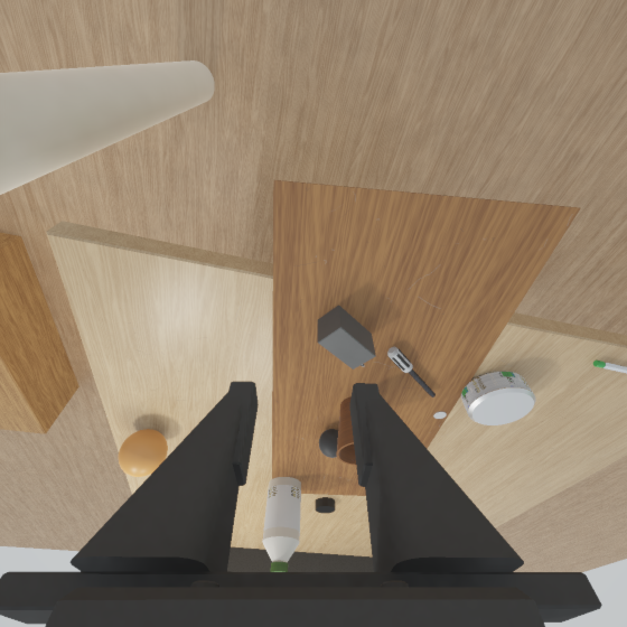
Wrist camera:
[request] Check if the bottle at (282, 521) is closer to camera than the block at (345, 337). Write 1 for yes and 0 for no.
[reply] 0
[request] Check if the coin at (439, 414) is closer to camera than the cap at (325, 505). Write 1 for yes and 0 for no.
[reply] 1
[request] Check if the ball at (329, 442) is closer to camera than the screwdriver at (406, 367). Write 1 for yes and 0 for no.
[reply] 0
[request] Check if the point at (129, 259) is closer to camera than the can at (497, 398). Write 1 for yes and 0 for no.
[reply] 1
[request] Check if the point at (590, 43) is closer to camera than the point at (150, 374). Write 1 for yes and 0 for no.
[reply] 0
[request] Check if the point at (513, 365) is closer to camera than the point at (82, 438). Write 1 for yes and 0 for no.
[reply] 1
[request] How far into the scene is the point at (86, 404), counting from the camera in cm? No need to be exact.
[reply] 176 cm.
